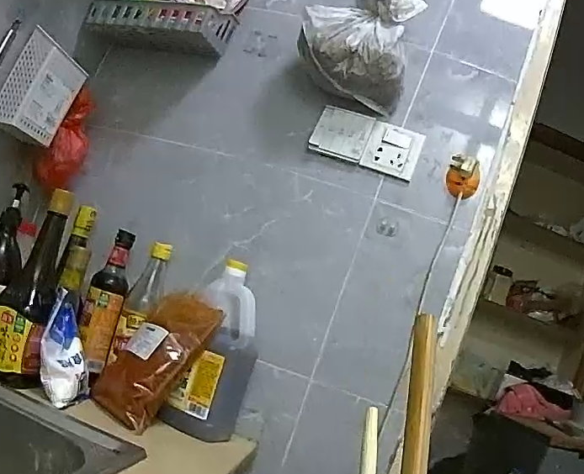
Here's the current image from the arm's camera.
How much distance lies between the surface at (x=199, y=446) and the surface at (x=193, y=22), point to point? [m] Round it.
Around 0.66 m, point to point.
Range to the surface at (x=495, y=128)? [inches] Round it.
Roughly 32 in.
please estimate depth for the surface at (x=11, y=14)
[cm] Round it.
It's roughly 67 cm from the lens.
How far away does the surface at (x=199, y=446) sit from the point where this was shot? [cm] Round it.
It's roughly 64 cm from the lens.
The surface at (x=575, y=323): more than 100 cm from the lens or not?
Yes.
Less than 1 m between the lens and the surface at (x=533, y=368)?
No.
